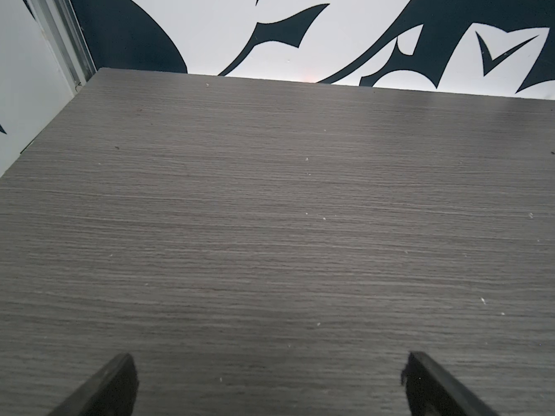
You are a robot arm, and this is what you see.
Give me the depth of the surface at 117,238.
207 millimetres, roughly.

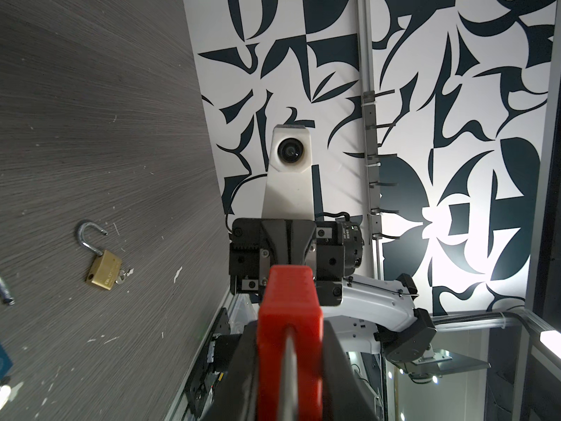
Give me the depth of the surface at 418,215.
714 millimetres, roughly.

